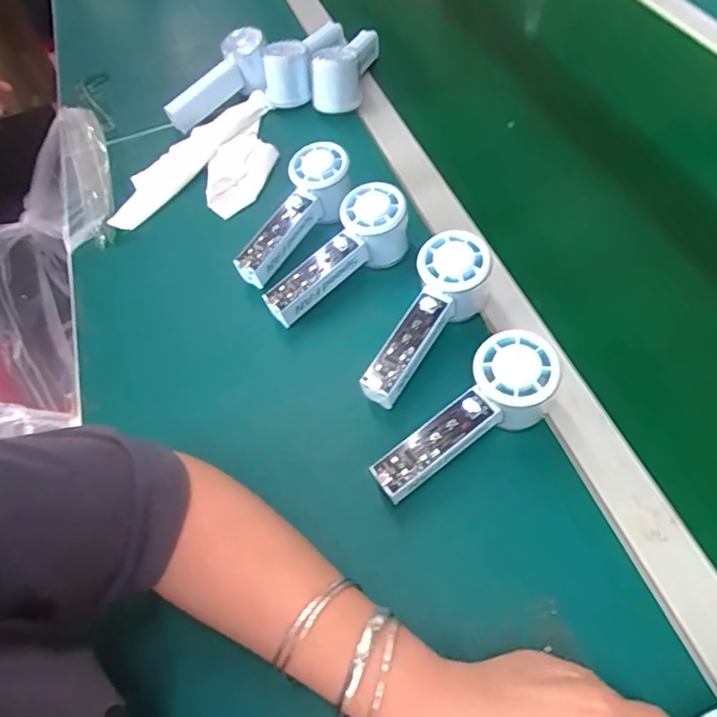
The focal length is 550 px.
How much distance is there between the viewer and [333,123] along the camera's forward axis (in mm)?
631

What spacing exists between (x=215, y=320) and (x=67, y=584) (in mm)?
281

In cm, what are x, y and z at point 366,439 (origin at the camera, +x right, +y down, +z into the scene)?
(0.7, 6.3, 43.7)

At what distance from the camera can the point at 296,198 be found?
0.51 meters

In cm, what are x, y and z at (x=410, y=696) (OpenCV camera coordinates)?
(2.6, 16.8, 28.2)

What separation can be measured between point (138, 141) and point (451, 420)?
0.50 m

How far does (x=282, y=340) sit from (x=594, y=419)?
267 millimetres

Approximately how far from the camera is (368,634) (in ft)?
0.99

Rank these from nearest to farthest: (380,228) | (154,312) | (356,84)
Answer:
(380,228) < (154,312) < (356,84)

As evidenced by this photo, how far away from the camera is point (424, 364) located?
0.45 meters

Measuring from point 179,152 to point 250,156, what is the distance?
7.8 cm

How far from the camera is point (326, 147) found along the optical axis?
1.692ft

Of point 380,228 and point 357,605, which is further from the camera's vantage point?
point 380,228

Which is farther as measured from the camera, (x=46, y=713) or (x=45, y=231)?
(x=45, y=231)

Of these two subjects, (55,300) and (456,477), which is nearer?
(456,477)

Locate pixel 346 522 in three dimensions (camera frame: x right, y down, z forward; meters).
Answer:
(-0.009, 0.121, 0.412)

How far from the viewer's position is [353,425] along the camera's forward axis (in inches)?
17.50

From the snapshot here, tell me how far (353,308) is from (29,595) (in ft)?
1.08

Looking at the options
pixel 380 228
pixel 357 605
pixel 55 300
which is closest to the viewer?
pixel 357 605

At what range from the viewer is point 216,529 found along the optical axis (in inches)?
12.42

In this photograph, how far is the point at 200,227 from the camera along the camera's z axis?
562mm

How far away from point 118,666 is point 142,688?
2.1 centimetres

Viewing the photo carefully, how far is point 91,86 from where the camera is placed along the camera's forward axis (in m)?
0.71
